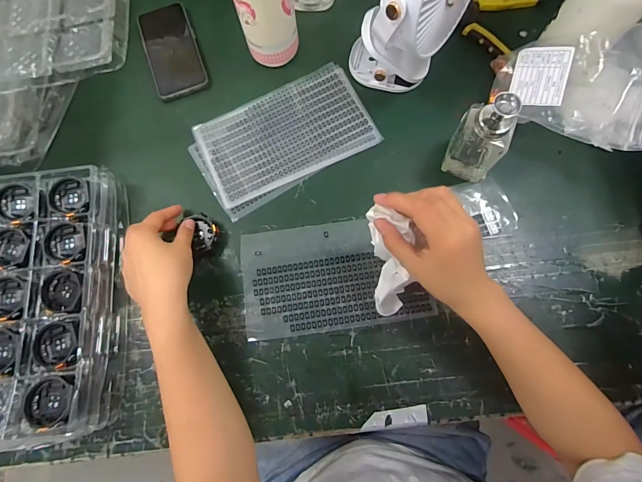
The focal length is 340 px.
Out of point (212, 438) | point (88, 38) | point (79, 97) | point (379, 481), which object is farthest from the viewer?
point (79, 97)

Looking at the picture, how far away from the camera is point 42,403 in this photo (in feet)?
1.16

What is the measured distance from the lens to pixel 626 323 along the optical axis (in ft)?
1.27

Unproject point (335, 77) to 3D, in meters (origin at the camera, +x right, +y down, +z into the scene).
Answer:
(0.021, -0.234, 0.484)

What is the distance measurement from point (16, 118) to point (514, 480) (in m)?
1.43

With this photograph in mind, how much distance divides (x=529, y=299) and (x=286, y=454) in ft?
1.43

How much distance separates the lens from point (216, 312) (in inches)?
16.20

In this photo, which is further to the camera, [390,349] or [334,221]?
[334,221]

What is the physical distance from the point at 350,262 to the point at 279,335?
12.2 cm

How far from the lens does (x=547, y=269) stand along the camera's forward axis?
40.8 cm

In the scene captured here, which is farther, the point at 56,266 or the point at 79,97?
the point at 79,97

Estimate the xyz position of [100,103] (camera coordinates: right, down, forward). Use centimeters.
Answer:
(-32.6, -20.4, 50.1)

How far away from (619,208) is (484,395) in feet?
1.03

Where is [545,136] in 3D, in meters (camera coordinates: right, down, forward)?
(0.299, -0.139, 0.450)

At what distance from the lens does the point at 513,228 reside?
1.384 feet

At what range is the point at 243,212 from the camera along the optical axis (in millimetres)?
441

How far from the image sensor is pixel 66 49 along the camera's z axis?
1.219ft

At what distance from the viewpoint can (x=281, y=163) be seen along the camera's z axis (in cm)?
45.4

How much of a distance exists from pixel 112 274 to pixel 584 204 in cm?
58.9

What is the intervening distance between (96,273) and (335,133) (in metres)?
0.34

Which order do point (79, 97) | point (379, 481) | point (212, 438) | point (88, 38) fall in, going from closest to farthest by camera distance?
point (212, 438)
point (88, 38)
point (379, 481)
point (79, 97)

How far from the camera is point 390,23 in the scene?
35.0 centimetres

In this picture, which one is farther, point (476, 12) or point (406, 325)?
point (476, 12)
